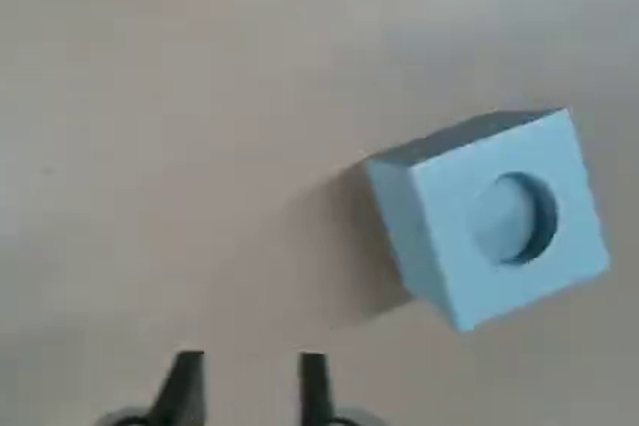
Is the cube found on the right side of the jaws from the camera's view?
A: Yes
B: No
A

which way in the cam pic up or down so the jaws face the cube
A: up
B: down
A

